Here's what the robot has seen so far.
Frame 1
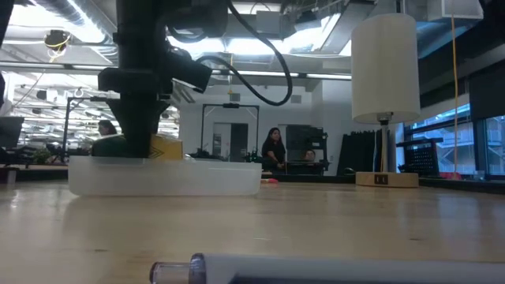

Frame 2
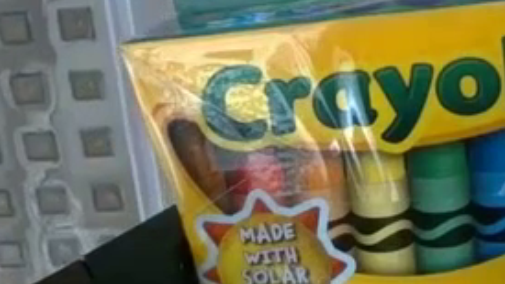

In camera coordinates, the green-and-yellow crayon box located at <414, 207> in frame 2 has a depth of 7.3 cm.
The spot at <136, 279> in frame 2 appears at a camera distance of 7.4 cm.
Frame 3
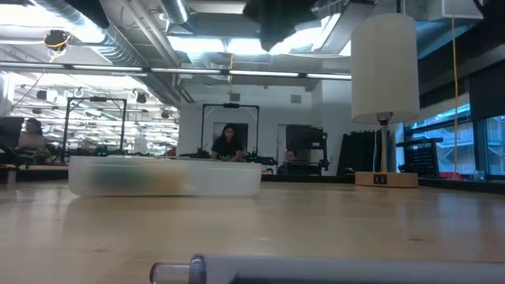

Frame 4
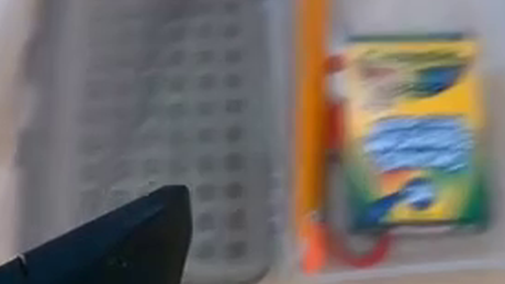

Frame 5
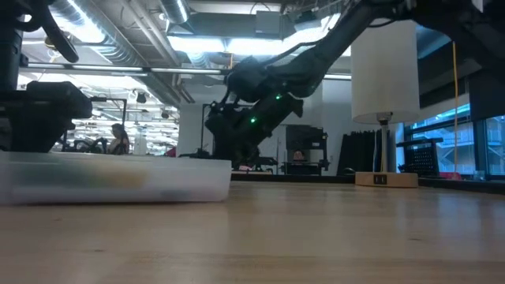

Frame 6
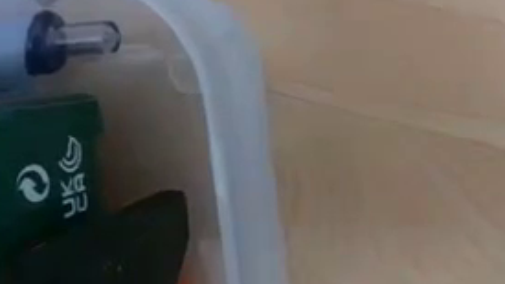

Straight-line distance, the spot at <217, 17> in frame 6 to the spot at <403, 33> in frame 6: 3.1 cm.
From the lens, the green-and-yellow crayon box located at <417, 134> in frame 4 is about 28.9 cm away.
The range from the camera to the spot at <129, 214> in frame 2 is 18.7 cm.
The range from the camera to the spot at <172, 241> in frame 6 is 10.1 cm.
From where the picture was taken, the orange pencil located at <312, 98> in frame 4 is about 33.2 cm away.
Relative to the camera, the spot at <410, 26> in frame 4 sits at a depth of 34.7 cm.
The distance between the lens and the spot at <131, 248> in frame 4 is 9.0 cm.
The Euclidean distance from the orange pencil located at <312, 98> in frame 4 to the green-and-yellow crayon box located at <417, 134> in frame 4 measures 6.8 cm.
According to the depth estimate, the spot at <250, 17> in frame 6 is 10.0 cm from the camera.
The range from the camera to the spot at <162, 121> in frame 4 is 37.1 cm.
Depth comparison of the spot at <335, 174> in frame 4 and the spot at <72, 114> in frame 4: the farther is the spot at <72, 114> in frame 4.
